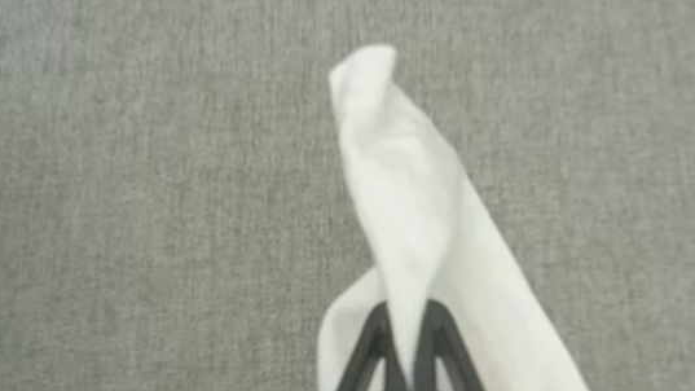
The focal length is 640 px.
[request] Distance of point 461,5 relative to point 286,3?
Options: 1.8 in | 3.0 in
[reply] 1.8 in
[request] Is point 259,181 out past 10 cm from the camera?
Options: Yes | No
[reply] Yes
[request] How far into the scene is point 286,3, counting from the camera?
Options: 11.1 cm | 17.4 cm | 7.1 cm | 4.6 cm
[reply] 17.4 cm
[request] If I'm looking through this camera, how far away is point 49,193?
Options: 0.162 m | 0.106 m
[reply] 0.162 m
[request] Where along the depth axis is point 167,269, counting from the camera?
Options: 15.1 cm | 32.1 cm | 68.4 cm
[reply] 15.1 cm
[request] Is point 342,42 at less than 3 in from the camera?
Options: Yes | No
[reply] No
